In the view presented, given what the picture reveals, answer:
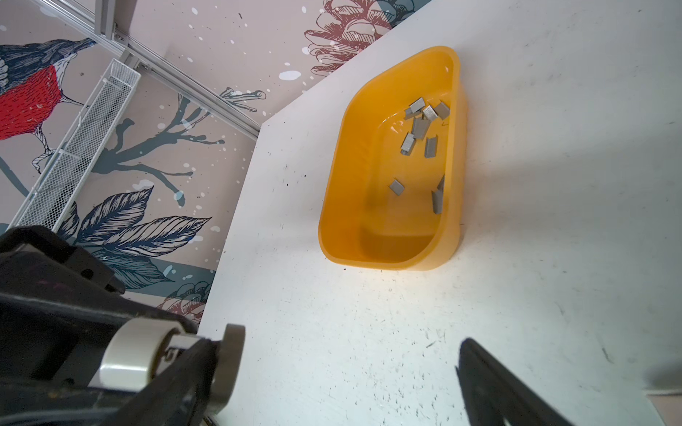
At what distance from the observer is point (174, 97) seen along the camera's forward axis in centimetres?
69.9

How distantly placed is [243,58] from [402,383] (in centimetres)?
72.5

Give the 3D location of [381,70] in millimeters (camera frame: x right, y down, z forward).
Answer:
(74, -245, 449)

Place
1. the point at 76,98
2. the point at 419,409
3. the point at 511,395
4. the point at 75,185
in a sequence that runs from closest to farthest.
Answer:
the point at 511,395, the point at 419,409, the point at 75,185, the point at 76,98

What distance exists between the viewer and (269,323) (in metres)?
0.426

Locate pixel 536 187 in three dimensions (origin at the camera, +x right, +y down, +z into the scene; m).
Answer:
(0.177, -0.021, 0.225)

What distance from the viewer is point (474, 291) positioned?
23.1 cm

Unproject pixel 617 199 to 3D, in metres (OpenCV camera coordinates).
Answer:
(0.208, -0.009, 0.187)

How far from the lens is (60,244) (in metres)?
0.132

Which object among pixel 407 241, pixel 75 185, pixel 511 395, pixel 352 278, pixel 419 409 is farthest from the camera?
pixel 75 185

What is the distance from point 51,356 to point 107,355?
0.262ft

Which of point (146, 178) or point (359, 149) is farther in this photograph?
point (146, 178)

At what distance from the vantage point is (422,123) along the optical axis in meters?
0.330

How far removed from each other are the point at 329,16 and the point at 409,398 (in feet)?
2.008

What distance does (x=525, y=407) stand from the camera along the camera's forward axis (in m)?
0.064

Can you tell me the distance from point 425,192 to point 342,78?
1.184 feet

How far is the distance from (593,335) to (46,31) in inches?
39.88

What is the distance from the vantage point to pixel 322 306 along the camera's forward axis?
1.169 feet

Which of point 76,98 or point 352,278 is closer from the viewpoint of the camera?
point 352,278

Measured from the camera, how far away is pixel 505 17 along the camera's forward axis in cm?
30.6

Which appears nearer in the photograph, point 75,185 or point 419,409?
point 419,409

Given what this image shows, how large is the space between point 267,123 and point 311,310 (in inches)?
23.56

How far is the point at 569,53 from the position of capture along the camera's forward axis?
0.242 m
